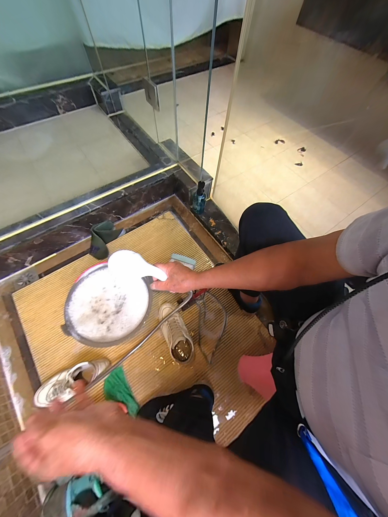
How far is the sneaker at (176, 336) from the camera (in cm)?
67.3
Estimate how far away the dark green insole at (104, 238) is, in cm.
86.8
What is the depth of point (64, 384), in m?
0.573
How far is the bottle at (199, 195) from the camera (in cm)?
89.9
